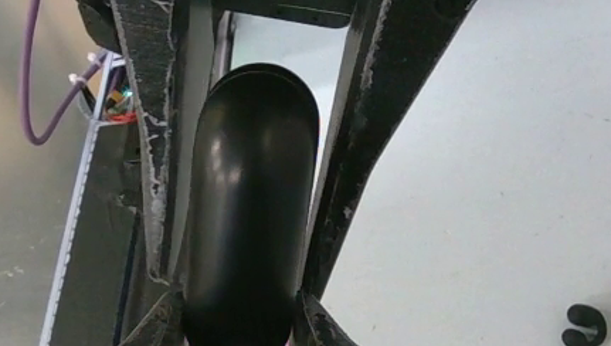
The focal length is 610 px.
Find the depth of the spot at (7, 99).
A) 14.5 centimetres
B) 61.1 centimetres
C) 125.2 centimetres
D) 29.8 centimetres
B
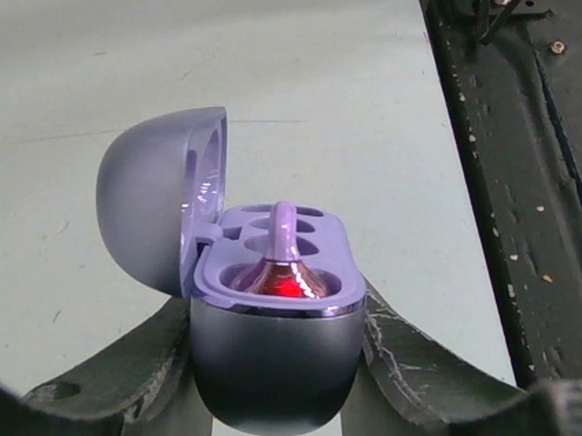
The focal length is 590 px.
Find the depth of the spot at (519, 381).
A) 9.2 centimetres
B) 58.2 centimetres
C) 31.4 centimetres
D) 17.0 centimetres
C
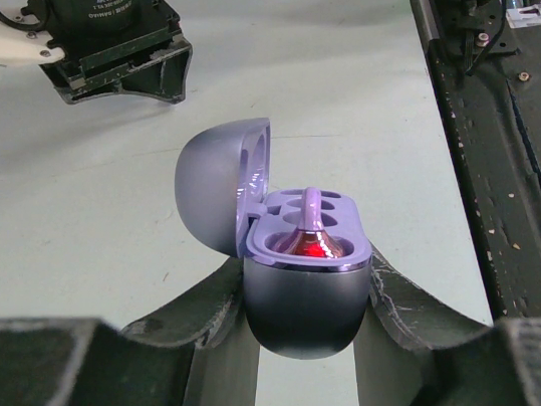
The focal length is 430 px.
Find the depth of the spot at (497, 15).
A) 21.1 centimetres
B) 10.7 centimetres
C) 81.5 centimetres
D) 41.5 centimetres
D
